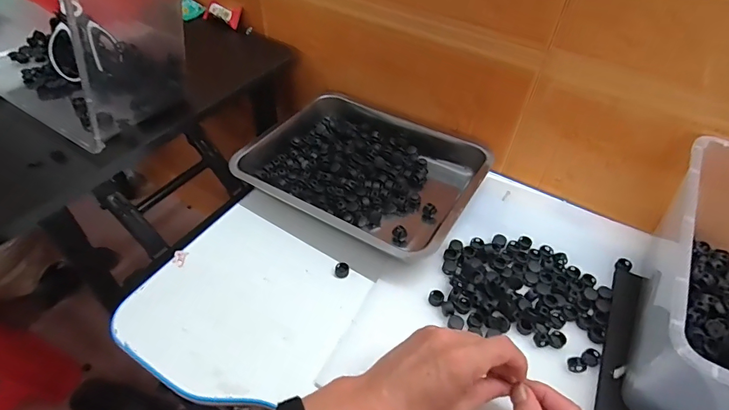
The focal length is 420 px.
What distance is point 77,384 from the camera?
1055 mm

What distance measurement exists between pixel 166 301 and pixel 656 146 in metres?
0.619

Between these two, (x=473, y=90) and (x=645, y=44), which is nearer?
(x=645, y=44)

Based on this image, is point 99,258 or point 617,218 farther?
point 99,258

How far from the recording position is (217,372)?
1.434 ft

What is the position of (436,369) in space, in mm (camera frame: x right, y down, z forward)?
(56, 127, 323)

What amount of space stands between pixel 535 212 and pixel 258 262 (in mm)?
378

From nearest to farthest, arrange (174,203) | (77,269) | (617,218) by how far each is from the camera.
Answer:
(617,218), (77,269), (174,203)

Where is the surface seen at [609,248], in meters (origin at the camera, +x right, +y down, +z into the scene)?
(0.312, 0.055, 0.535)

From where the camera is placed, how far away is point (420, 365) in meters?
0.328

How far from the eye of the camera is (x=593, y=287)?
1.621ft

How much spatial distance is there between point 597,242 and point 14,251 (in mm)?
1045

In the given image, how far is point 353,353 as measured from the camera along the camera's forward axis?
1.445 ft

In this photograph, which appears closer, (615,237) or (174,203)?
(615,237)

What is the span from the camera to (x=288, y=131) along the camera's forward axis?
673mm

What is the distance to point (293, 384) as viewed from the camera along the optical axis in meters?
0.422

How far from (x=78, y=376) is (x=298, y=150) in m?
0.909

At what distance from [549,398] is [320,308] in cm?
24.9

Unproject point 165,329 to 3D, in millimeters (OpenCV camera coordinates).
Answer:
(-220, 137, 462)

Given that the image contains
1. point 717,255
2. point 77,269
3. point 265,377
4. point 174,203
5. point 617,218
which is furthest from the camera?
point 174,203

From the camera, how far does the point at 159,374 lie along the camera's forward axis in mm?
426

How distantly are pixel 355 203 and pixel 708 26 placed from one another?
426 mm

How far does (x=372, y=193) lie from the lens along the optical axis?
1.903 feet
